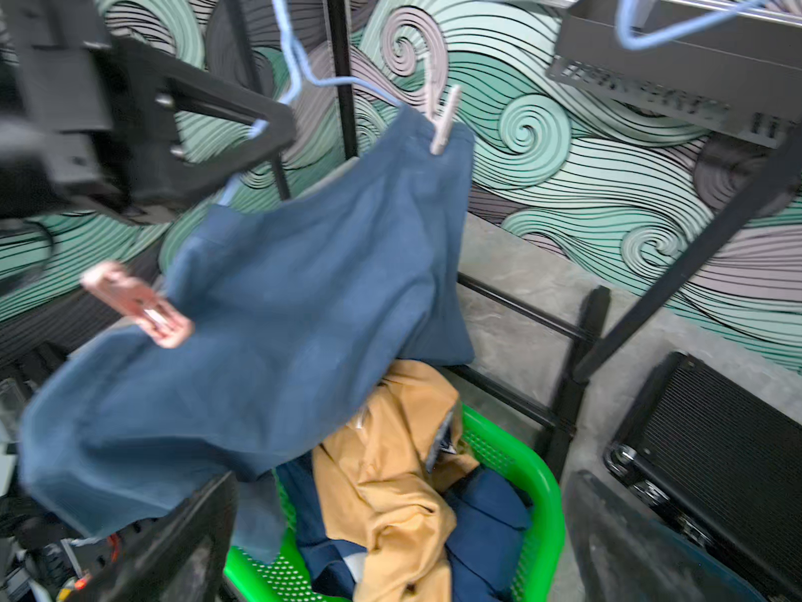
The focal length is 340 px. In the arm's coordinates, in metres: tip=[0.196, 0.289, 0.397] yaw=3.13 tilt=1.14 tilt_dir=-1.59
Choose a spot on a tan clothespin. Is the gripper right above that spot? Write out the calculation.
Tan clothespin: pixel (145, 308)
Spot straight below the gripper: (389, 555)
Error right in the image ≈ -0.107 m
Error up in the image ≈ 0.067 m
Image right, in the arm's axes = (cos(yaw), sin(yaw)) = (cos(3.13), sin(3.13)) = (-1.000, 0.012)
Image up, in the arm's axes = (-sin(yaw), cos(yaw)) = (-0.012, -1.000)
Move = error right × image right + error up × image up = -0.107 × (-1.000, 0.012) + 0.067 × (-0.012, -1.000) = (0.106, -0.068) m
Goal = tip + move = (0.196, 0.289) + (0.106, -0.068) = (0.302, 0.221) m
Distance to move = √(0.106² + (-0.068)²) = 0.126 m
Lined up (within 0.02 m)? 0.126 ≥ 0.02, so no
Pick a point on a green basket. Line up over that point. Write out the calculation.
Green basket: pixel (278, 582)
Spot straight below the gripper: (389, 555)
Error right in the image ≈ -0.112 m
Error up in the image ≈ -0.015 m
Image right, in the arm's axes = (cos(yaw), sin(yaw)) = (cos(3.13), sin(3.13)) = (-1.000, 0.012)
Image up, in the arm's axes = (-sin(yaw), cos(yaw)) = (-0.012, -1.000)
Move = error right × image right + error up × image up = -0.112 × (-1.000, 0.012) + (-0.015) × (-0.012, -1.000) = (0.112, 0.014) m
Goal = tip + move = (0.196, 0.289) + (0.112, 0.014) = (0.308, 0.303) m
Distance to move = √(0.112² + 0.014²) = 0.113 m
Lined up before moving (within 0.02 m)? 0.113 ≥ 0.02, so no
